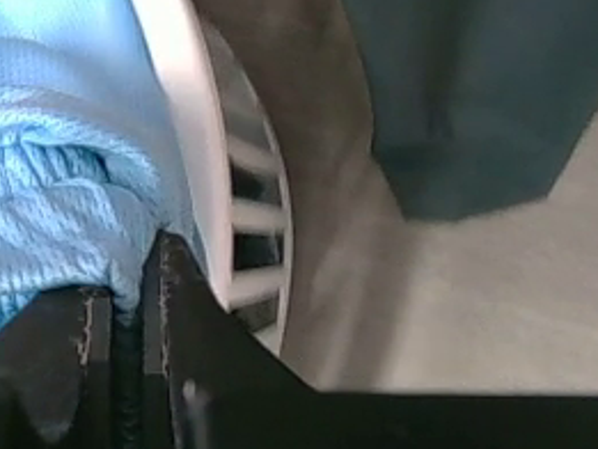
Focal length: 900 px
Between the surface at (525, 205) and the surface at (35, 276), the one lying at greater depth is the surface at (525, 205).
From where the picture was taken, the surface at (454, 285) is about 348 millimeters away.
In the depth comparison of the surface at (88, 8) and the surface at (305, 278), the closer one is the surface at (88, 8).
